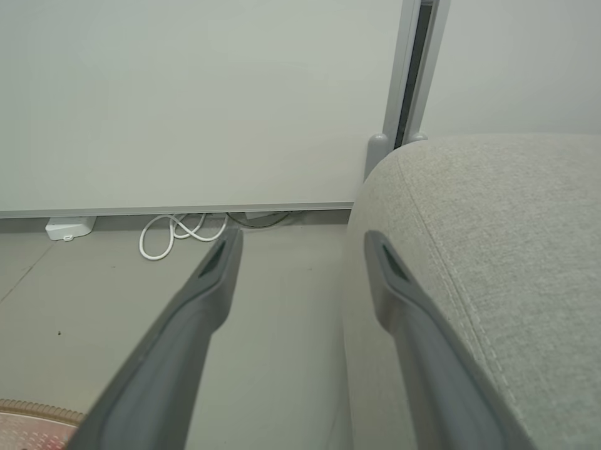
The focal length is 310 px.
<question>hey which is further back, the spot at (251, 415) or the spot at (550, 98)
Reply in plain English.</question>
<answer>Between the spot at (251, 415) and the spot at (550, 98), the greater distance from the camera belongs to the spot at (550, 98).</answer>
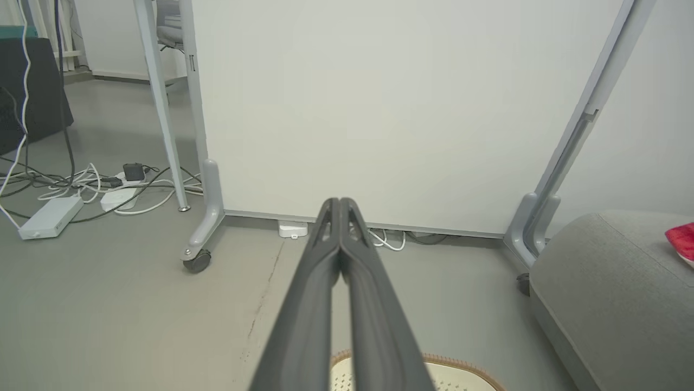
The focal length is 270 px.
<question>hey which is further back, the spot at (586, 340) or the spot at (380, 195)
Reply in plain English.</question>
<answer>Between the spot at (586, 340) and the spot at (380, 195), the greater distance from the camera belongs to the spot at (380, 195).</answer>
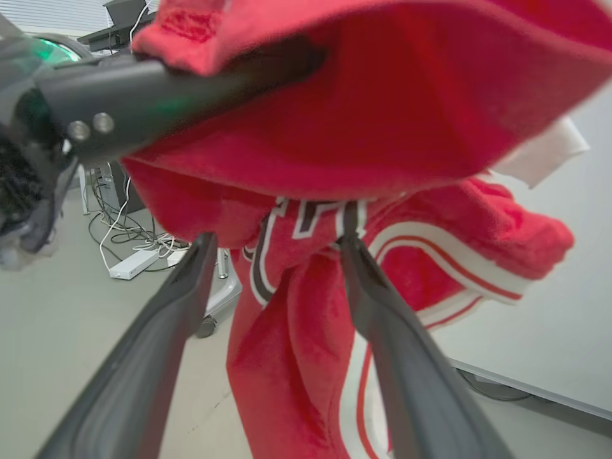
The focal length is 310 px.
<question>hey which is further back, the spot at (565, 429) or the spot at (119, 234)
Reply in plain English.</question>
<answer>Between the spot at (565, 429) and the spot at (119, 234), the greater distance from the camera belongs to the spot at (119, 234).</answer>
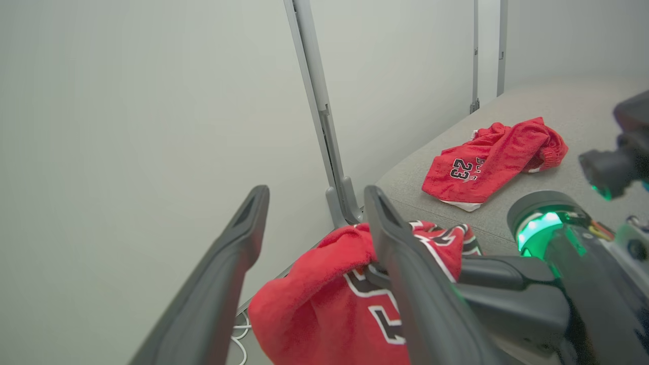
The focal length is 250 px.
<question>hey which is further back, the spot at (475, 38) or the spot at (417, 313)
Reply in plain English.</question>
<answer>Between the spot at (475, 38) and the spot at (417, 313), the greater distance from the camera belongs to the spot at (475, 38).</answer>
